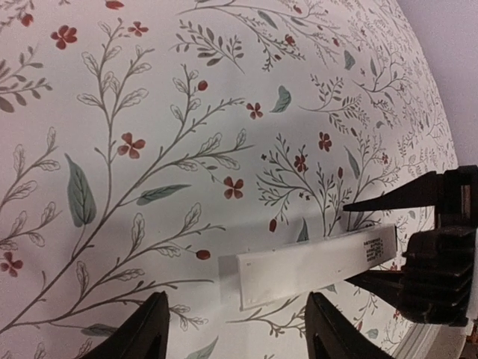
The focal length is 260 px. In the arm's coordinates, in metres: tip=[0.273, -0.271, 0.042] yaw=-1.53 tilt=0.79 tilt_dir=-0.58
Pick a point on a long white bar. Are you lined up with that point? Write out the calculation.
Long white bar: at (299, 268)
Spot straight below the gripper: (198, 285)
Error right in the image ~ 0.047 m
Error up in the image ~ 0.009 m
Image right, in the arm's axes = (cos(yaw), sin(yaw)) = (cos(-1.53), sin(-1.53)) = (0.041, -0.999)
Image up, in the arm's axes = (-sin(yaw), cos(yaw)) = (0.999, 0.041)
Move = error right * image right + error up * image up = 0.047 * (0.041, -0.999) + 0.009 * (0.999, 0.041) = (0.011, -0.047) m
New position = tip + move = (0.273, -0.271) + (0.011, -0.047) = (0.284, -0.318) m
Length of the move = sqrt(0.011**2 + (-0.047)**2) = 0.048 m
Lined up (within 0.02 m)? 0.048 >= 0.02, so no
